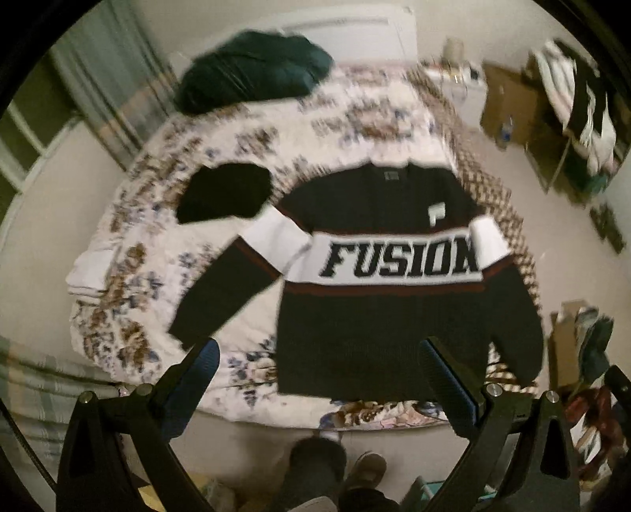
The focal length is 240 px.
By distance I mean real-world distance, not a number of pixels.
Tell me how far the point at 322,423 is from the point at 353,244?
16.00 inches

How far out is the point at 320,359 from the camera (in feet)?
1.551

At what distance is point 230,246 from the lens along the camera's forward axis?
611 millimetres

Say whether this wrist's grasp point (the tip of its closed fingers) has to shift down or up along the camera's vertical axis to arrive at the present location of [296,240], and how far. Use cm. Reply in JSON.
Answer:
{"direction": "up", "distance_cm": 9.8}

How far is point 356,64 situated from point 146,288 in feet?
5.246

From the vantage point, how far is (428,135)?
0.692 m

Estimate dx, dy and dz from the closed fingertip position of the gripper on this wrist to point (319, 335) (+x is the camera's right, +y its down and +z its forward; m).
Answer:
(0.007, 0.106, 0.360)

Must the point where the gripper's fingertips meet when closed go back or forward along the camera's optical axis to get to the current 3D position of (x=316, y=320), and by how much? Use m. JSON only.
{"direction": "forward", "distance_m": 0.373}

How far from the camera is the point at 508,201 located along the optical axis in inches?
21.79

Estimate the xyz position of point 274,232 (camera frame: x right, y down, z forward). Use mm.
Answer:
(-105, -85, 607)

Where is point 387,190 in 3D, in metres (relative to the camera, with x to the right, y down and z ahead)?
(0.189, -0.204, 0.610)

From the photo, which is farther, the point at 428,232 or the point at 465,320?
the point at 428,232

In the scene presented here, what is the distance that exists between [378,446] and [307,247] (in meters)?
0.772

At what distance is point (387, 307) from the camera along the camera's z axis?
0.486m

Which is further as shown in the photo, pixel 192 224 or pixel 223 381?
pixel 192 224

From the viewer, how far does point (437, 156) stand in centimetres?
64.2

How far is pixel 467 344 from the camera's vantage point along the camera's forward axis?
1.365 feet

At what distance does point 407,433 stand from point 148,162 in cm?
165.2

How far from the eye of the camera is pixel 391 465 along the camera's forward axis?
669 mm

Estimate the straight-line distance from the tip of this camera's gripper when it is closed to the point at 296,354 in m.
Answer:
0.386

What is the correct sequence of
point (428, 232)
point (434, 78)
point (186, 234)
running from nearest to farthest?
point (428, 232)
point (186, 234)
point (434, 78)

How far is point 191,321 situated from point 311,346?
31.3cm

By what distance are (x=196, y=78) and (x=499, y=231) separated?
1468mm

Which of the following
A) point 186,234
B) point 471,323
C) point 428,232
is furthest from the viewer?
point 186,234

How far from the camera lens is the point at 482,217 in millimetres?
517

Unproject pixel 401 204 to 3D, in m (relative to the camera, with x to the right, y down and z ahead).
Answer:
(0.217, -0.158, 0.582)

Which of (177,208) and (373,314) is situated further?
(177,208)
